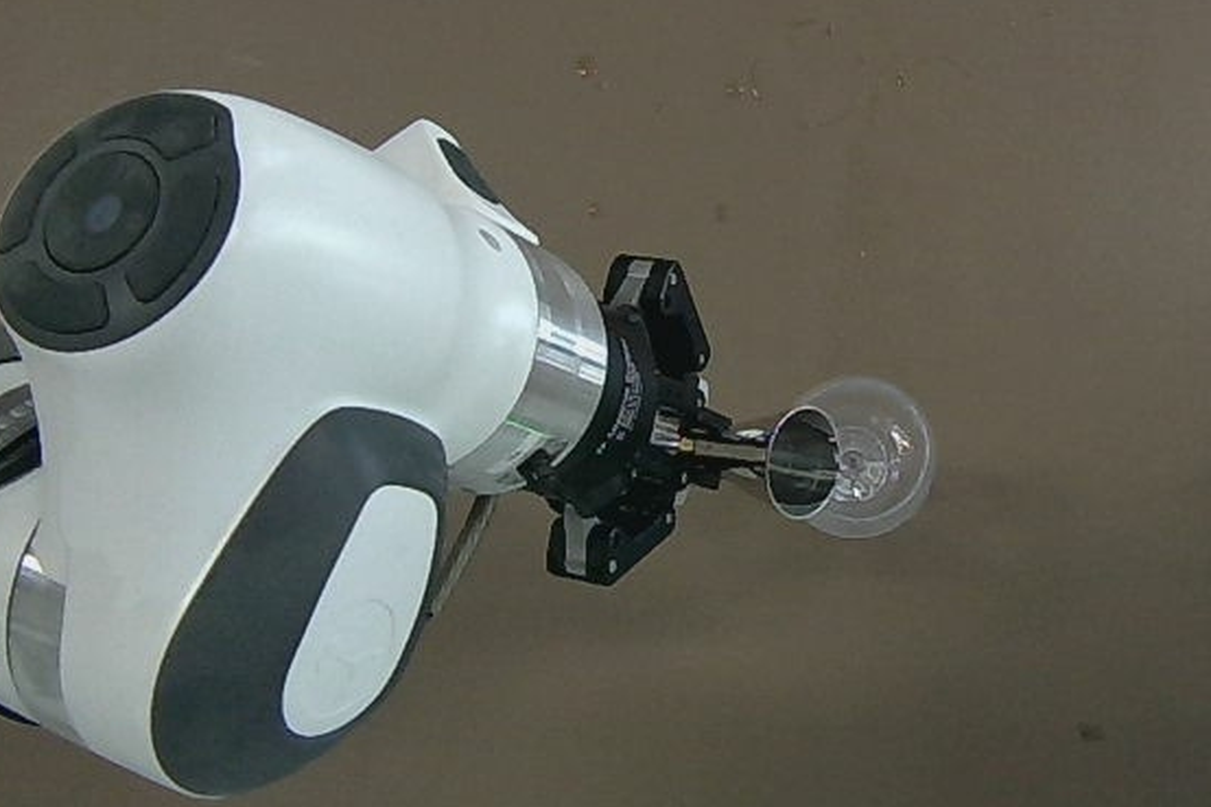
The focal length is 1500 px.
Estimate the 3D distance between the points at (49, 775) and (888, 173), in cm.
57.3
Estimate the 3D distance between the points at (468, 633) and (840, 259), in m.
0.298
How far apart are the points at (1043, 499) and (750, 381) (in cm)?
17.9
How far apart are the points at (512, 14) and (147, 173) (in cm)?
55.3
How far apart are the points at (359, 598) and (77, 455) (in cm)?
7.9
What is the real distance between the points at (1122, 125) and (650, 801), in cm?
47.0
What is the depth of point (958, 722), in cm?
83.5
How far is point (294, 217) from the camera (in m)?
0.365
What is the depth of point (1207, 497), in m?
0.847
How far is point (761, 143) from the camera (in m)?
0.874
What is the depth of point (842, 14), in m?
0.879
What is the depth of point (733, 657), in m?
0.838
